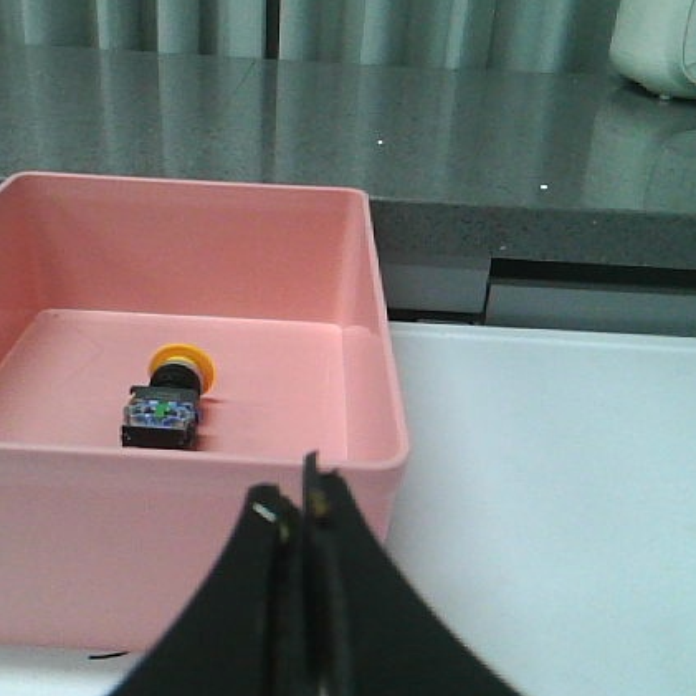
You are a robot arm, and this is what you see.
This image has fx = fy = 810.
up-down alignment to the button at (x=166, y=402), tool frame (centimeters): down by 12.1
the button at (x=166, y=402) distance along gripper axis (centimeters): 29.1
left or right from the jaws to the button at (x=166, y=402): left
